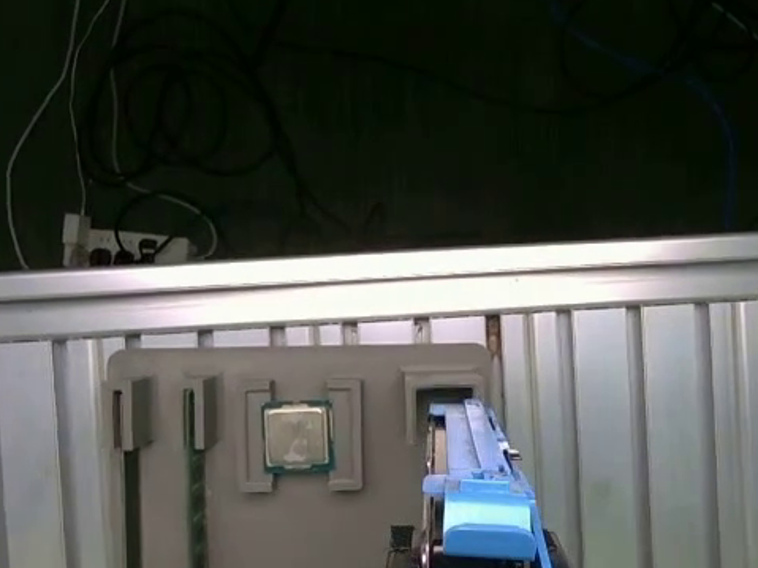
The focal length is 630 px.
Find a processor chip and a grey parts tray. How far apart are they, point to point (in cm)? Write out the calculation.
Processor chip: pixel (298, 429), depth ≈ 32.8 cm
Grey parts tray: pixel (217, 532), depth ≈ 33.9 cm
Difference across the image ≈ 7.5 cm
Depth difference = 33.9 - 32.8 = 1.1 cm
Distance = sqrt(difference across the image^2 + depth difference^2) = sqrt(7.5^2 + 1.1^2) = 7.6 cm
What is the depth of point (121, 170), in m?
1.167
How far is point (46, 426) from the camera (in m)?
0.343
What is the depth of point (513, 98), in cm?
119.7
